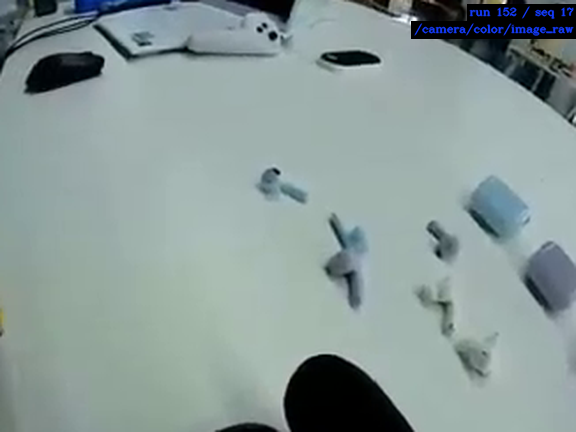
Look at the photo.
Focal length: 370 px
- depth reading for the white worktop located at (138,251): 200 mm.
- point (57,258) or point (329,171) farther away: Point (329,171).
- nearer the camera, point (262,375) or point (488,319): Point (262,375).
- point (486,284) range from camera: 231 mm.
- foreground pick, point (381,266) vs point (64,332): Point (64,332).
